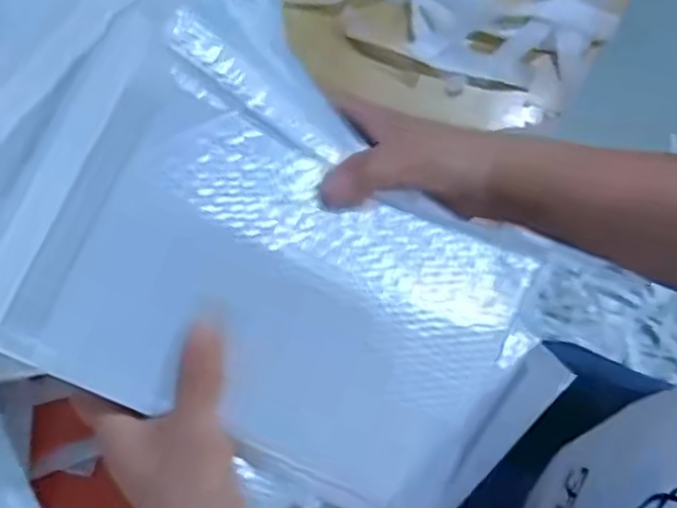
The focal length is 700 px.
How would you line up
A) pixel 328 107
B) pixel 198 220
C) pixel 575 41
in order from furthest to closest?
pixel 575 41
pixel 328 107
pixel 198 220

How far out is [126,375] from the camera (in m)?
0.358

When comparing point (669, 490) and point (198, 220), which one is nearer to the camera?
point (669, 490)

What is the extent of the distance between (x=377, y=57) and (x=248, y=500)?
14.05 inches

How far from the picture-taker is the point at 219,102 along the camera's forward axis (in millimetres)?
370

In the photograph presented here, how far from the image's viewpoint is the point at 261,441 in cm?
36.3

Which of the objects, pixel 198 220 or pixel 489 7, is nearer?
pixel 198 220

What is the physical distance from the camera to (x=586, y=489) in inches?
15.53

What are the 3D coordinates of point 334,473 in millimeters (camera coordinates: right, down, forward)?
(-2, 116, 363)

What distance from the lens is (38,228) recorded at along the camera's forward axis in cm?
35.0

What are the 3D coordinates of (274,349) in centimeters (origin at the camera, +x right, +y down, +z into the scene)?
(-3.4, 5.2, 37.1)

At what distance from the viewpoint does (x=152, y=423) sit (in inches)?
13.78

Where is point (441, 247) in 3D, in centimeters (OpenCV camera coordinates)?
(5.7, -0.3, 38.7)

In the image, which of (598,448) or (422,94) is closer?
(598,448)

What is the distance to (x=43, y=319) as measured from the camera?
349mm

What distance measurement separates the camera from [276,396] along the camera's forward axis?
369mm

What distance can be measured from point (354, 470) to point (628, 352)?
2.946ft

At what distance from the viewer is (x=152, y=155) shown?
0.358m

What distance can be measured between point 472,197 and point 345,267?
10.0 cm

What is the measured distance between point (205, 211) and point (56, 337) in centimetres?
9.9

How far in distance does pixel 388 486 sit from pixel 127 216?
19.6 cm

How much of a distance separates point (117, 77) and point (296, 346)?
0.166m

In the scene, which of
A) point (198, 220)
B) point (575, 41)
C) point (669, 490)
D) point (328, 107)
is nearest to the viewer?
point (669, 490)
